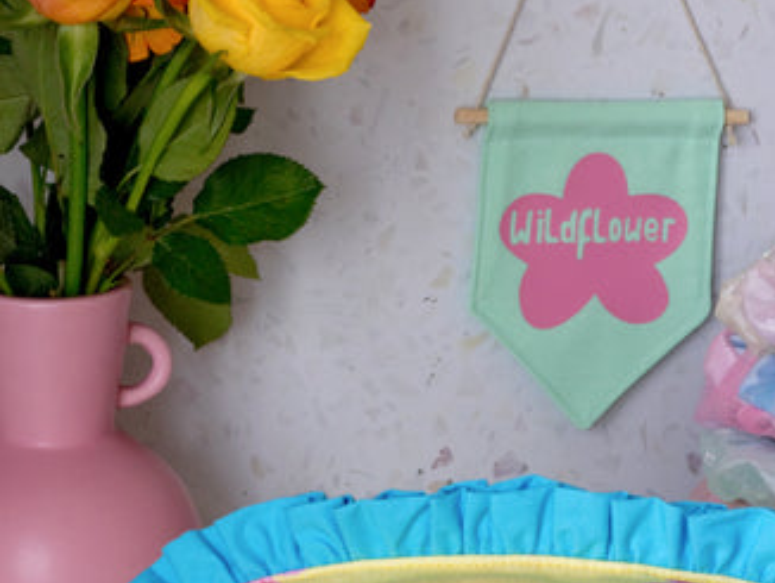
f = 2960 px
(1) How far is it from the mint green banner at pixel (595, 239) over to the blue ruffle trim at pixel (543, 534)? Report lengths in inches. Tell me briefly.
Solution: roughly 10.1 inches
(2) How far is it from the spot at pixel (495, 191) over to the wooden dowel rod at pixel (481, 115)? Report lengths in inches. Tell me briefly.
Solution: roughly 1.1 inches
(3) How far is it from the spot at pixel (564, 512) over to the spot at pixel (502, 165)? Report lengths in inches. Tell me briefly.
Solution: roughly 10.3 inches
